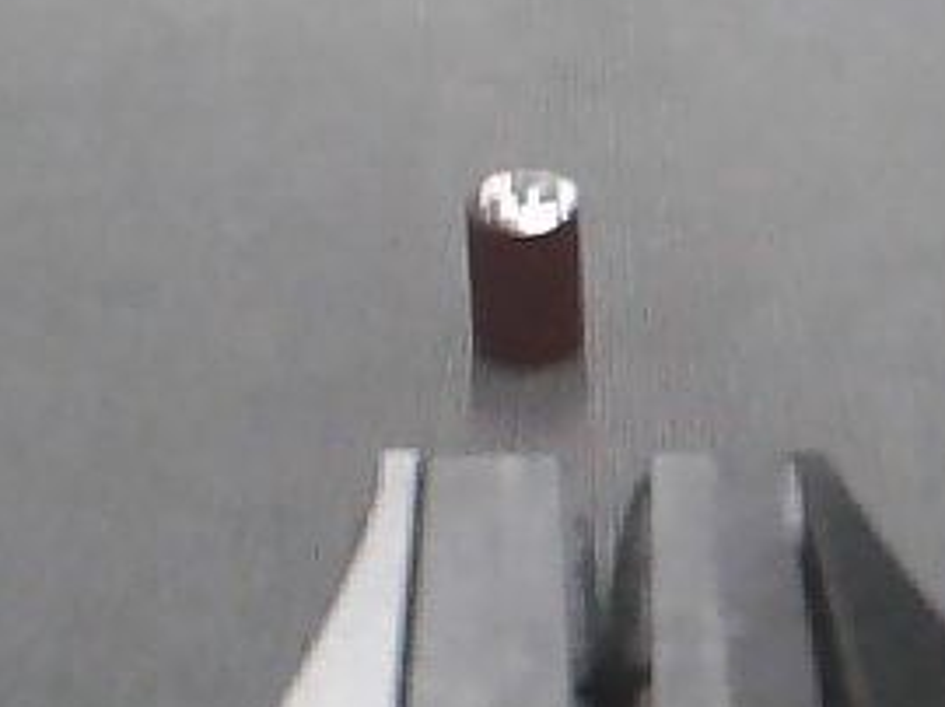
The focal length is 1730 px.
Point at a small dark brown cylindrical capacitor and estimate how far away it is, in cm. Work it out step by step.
Position in the image: (523, 236)
Endpoints: (519, 169), (529, 365)
Size in pixels = sqrt((529 - 519)**2 + (365 - 169)**2) = 196 px
True size ~ 5.0 cm
Depth = focal length * true size / size in pixels = 1730 * 5.0 / 196 = 44.1 cm
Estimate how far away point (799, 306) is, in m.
0.470
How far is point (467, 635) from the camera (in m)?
0.096
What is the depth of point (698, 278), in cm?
48.4
